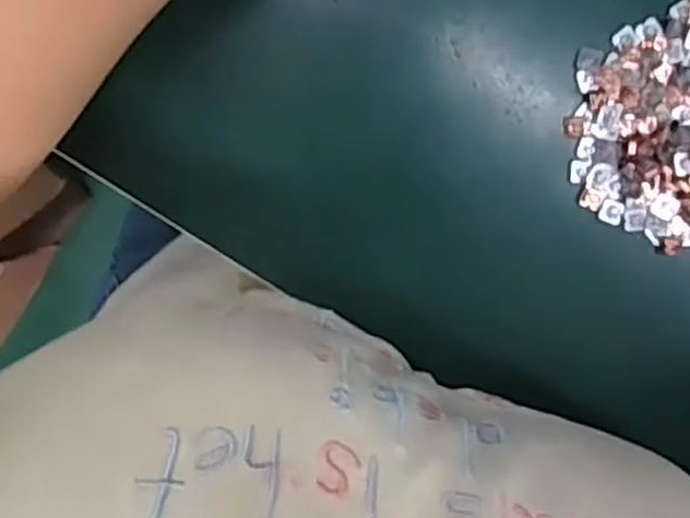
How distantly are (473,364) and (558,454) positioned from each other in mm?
91

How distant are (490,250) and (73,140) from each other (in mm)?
192

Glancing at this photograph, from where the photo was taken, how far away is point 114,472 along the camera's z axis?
210mm

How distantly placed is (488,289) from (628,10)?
139 mm

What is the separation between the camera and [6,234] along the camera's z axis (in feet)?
2.54

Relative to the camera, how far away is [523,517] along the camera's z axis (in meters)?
0.24

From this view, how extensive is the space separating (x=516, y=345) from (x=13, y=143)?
230 mm

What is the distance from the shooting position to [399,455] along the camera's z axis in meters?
0.24

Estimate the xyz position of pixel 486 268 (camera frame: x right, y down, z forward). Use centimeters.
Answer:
(6.5, 0.3, 35.5)

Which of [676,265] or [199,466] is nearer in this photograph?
[199,466]

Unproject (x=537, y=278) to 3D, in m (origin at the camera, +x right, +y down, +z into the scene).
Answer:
(0.087, 0.007, 0.349)

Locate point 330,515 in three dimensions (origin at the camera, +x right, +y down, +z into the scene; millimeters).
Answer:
(-4, 67, 218)

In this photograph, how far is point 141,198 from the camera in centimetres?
34.2

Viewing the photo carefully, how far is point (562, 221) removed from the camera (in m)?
0.34

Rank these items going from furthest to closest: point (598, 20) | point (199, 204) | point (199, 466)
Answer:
point (199, 204)
point (598, 20)
point (199, 466)

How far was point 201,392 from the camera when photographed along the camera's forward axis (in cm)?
23.6

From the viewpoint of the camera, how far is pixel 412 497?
23.5 centimetres

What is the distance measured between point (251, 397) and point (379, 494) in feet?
0.15

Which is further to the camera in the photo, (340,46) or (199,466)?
(340,46)

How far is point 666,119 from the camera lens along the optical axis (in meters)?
0.33

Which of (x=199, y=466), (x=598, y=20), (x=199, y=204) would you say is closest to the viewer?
(x=199, y=466)

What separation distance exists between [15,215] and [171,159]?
0.51 m
